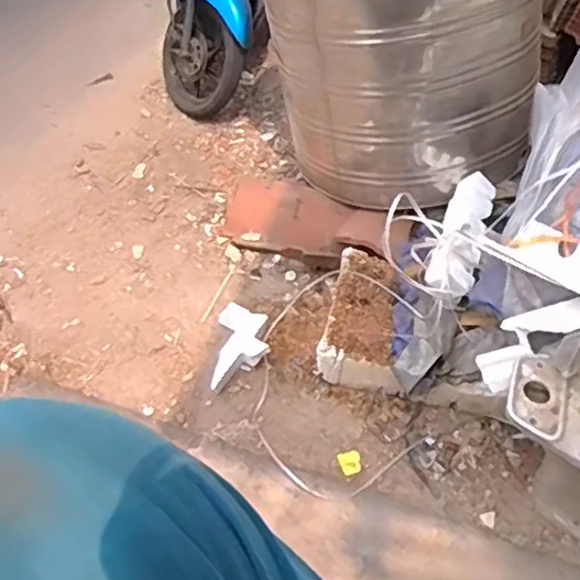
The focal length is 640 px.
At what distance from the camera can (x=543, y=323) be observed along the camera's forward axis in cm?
139.5

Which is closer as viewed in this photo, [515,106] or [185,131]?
[515,106]

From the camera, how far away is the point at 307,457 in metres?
1.637

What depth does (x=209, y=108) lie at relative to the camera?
2.531 m

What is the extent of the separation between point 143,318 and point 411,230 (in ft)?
2.776

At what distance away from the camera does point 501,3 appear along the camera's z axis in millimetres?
1670

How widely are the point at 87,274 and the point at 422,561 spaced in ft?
4.183

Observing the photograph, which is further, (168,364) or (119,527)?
(168,364)

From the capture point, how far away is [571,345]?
1.278m

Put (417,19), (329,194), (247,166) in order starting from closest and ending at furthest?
(417,19), (329,194), (247,166)

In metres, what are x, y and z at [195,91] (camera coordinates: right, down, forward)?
(-0.386, -0.817, 2.583)

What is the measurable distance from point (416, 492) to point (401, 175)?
936mm

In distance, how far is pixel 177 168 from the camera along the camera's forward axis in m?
2.380

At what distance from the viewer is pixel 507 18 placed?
1.693m

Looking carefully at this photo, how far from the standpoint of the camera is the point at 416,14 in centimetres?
169.0

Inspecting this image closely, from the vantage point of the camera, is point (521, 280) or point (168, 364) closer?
point (521, 280)

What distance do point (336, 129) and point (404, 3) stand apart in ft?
1.357

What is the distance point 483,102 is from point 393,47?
1.054 feet

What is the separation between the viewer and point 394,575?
4.631 ft

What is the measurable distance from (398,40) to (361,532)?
1276 mm

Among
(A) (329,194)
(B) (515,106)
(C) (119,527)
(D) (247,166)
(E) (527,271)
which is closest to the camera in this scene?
(C) (119,527)

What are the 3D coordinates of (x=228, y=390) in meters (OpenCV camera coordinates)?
(-0.165, 0.265, 1.760)

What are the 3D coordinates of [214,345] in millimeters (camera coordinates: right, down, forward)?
(-216, 152, 1858)
